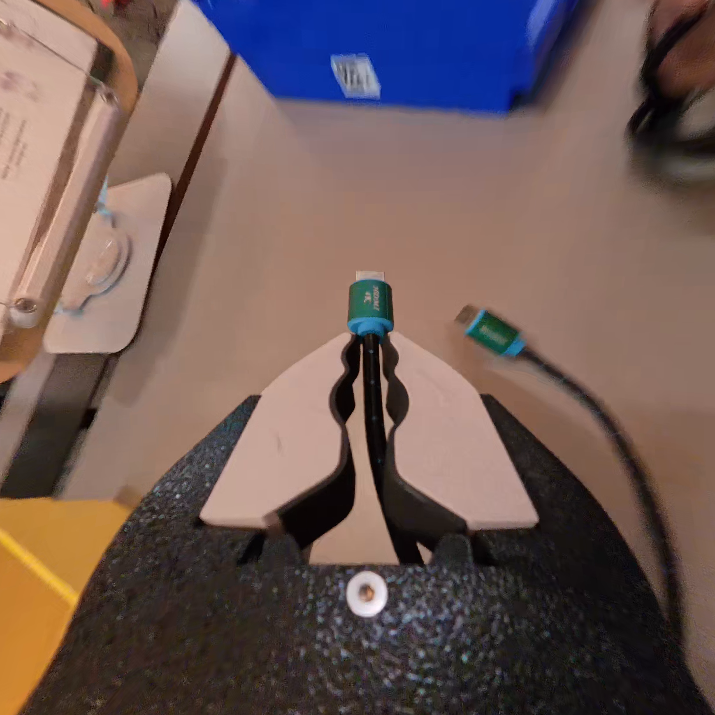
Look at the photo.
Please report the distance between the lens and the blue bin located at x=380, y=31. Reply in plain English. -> 24.3 cm, roughly.
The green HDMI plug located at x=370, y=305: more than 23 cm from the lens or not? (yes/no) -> No.
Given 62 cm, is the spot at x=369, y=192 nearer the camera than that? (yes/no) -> Yes.
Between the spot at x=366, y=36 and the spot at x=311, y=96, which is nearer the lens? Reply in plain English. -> Going with the spot at x=366, y=36.
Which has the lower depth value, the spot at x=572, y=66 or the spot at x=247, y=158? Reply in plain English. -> Pretty sure it's the spot at x=572, y=66.
